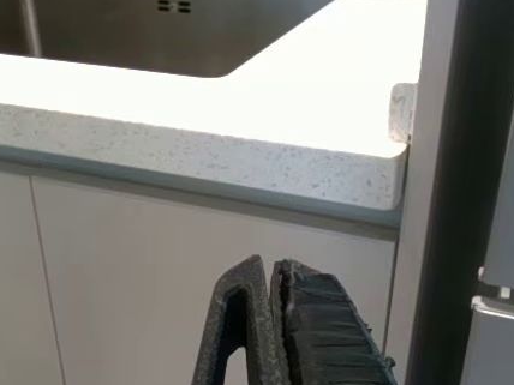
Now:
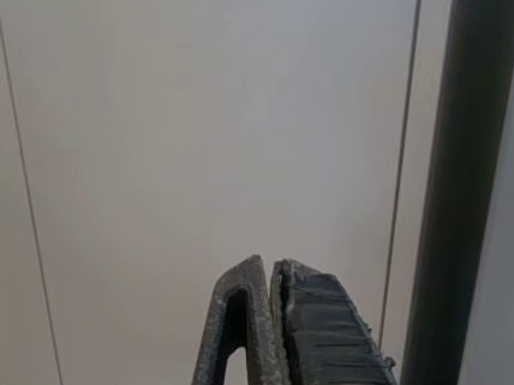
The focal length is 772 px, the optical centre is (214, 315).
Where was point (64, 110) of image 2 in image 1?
[95, 319]
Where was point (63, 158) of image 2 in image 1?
[93, 353]
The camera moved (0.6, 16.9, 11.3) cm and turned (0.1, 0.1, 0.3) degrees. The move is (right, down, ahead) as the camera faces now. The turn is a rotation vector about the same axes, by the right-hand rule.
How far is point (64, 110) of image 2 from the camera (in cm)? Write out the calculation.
In image 1: (95, 319)
Lens distortion: small
Corrected for the turn = (95, 319) rotated by (-0.1, -0.1, -0.3) degrees = (94, 321)
Shift in y = 321 − 110 = 211 px
Pixels from centre = 321 − 315 = 6 px
Depth = (focal length × move down − pixels from centre × move ahead) / shift = (772 × 16.9 − 6 × 11.3) / 211 = (13046.8 − 67.8) / 211 = 12979 / 211 = 61.5 cm
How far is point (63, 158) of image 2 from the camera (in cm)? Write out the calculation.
In image 1: (93, 353)
Lens distortion: small
Corrected for the turn = (93, 353) rotated by (-0.1, -0.1, -0.3) degrees = (92, 355)
Shift in y = 355 − 158 = 197 px
Pixels from centre = 355 − 315 = 40 px
Depth = (focal length × move down − pixels from centre × move ahead) / shift = (772 × 16.9 − 40 × 11.3) / 197 = (13046.8 − 452) / 197 = 12594.8 / 197 = 63.9 cm
